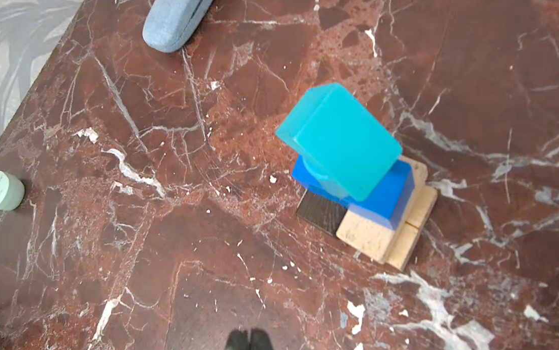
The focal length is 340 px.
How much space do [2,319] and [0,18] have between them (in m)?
0.454

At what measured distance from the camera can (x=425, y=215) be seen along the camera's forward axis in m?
0.218

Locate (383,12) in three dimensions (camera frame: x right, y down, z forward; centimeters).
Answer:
(8.5, -12.7, 28.7)

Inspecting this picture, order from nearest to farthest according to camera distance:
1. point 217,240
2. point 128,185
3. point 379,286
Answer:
point 379,286
point 217,240
point 128,185

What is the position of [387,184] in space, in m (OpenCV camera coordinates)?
(0.055, 0.004, 0.184)

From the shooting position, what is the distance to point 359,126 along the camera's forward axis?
149mm

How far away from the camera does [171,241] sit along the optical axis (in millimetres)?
304

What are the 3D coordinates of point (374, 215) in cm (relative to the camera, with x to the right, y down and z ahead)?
(4.9, 1.9, 18.9)

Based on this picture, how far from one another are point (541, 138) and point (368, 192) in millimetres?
135

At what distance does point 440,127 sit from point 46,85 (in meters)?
0.545

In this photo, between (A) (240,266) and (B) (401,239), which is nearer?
(B) (401,239)

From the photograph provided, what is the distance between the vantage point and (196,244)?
0.292m

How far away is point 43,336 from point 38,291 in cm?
4.7

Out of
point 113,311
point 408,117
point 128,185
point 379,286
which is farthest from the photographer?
point 128,185

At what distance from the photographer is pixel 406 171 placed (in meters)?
0.183

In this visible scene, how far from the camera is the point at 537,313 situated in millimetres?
196

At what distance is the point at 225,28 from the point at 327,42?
0.125 metres

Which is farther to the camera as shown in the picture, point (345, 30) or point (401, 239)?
point (345, 30)

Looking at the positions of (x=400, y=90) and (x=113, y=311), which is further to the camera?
(x=113, y=311)

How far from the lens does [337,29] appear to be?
30.0 cm

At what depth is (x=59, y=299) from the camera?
33.9 cm

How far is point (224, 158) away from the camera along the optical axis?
0.307 m

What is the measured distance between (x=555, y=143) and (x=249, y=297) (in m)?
0.213
